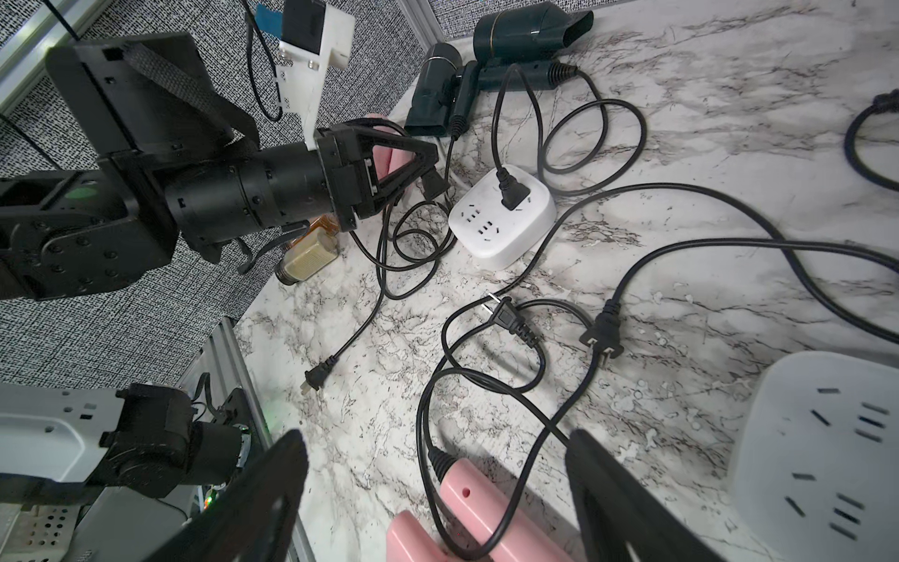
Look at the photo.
what's the in-plane offset to the black plug at (516,192) from the tool tip's line
(in cm) Reply in plain English.
I'd say 7.7 centimetres right and 1.4 centimetres up.
How far from the camera would you say the black plug at (516,192) is? (in cm) Reply in plain English.
It's roughly 31.9 centimetres from the lens.
Would the gripper still be short of the white power strip at (497,232) after advancing 10 centimetres in the direction it points? (Y/N)
Y
For the white power strip at (497,232), what's the left/right correction for the gripper? (in cm) Reply in plain English.
That's 5.9 centimetres right.
